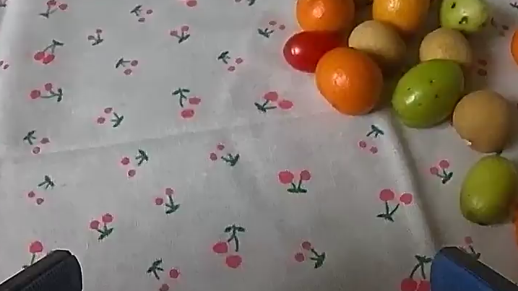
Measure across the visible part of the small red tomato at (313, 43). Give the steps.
True span ≈ 2.5 cm
Edges: (289, 65), (327, 31)
Span in pixels = √((327 - 289)² + (65 - 31)²) = 51 px
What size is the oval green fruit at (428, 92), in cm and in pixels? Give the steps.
True span ≈ 2.8 cm
Edges: (419, 64), (438, 123)
Span in pixels = √((438 - 419)² + (123 - 64)²) = 62 px
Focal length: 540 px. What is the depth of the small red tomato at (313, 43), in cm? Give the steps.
Distance = focal length · true span / span in pixels = 540 · 2.5 / 51 = 26.5 cm
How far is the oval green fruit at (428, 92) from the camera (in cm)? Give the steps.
Distance = focal length · true span / span in pixels = 540 · 2.8 / 62 = 24.4 cm
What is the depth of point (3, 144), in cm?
24.6
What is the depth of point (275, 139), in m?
0.244
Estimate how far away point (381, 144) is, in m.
0.240
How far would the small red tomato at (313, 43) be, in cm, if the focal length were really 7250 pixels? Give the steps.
Distance = focal length · true span / span in pixels = 7250 · 2.5 / 51 = 355.4 cm
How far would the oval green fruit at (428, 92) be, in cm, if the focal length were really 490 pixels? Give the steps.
Distance = focal length · true span / span in pixels = 490 · 2.8 / 62 = 22.1 cm
